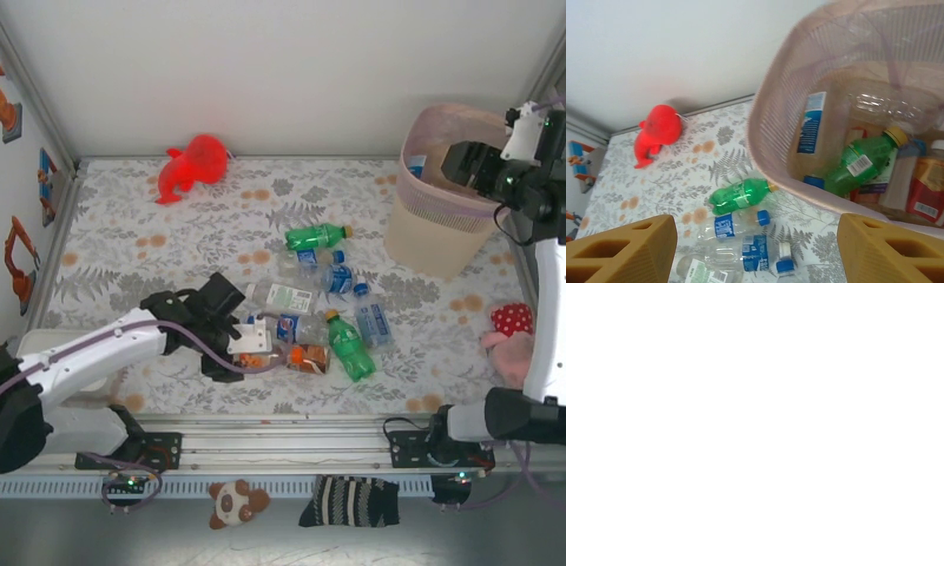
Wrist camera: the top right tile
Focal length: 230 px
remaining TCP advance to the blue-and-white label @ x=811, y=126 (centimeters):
22.9
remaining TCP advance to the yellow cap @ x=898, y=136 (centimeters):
23.1
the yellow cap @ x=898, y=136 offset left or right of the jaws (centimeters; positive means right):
20.4
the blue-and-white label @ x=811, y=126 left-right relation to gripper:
right
